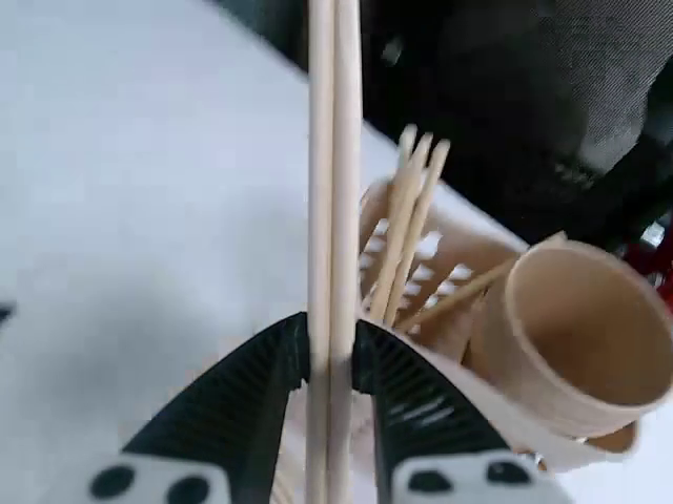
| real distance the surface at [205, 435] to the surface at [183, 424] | 0.2 inches |
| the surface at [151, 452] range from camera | 3.2 inches |
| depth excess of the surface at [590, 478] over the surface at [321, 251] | 8.6 inches |
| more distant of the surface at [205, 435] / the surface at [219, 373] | the surface at [219, 373] |
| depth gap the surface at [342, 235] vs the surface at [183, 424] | 1.4 inches |
